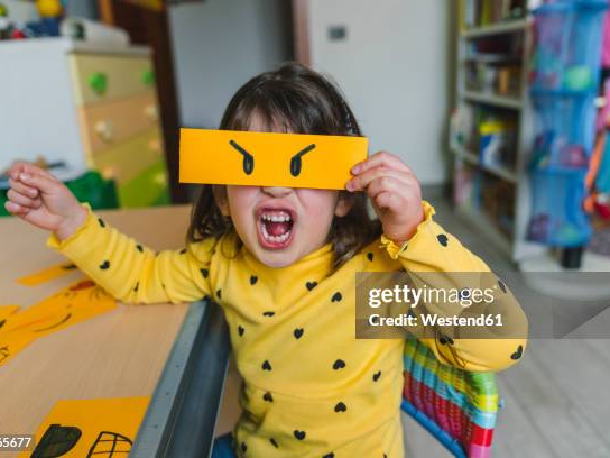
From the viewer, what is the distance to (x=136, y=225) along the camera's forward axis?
972 millimetres

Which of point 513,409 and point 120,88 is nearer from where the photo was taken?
point 513,409

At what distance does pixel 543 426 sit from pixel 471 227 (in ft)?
5.08

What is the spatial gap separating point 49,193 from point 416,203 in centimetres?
44

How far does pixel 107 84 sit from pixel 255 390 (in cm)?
144

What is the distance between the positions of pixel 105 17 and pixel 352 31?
4.40 ft

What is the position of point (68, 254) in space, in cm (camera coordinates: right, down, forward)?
(-30, 3, 69)

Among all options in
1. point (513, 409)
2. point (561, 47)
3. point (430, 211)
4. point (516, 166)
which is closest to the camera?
point (430, 211)

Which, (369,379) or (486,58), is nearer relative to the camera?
(369,379)

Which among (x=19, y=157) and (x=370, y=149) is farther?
(x=19, y=157)

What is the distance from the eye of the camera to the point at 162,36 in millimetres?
3637

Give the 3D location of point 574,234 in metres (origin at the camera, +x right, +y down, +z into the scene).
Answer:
(1.00, 0.02, 2.03)

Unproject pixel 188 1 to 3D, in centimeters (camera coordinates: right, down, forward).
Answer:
(-92, -180, 424)

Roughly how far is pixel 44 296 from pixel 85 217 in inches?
4.7

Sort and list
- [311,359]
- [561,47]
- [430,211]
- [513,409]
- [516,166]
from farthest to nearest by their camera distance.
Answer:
[516,166] → [561,47] → [513,409] → [311,359] → [430,211]

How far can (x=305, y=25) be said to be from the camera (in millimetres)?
3009

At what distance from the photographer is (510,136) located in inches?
94.4

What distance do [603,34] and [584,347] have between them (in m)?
1.01

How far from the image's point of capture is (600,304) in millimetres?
569

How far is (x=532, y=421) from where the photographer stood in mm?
1382

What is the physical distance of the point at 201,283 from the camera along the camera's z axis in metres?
0.71

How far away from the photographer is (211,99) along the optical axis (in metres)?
4.43

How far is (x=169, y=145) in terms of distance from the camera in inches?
147
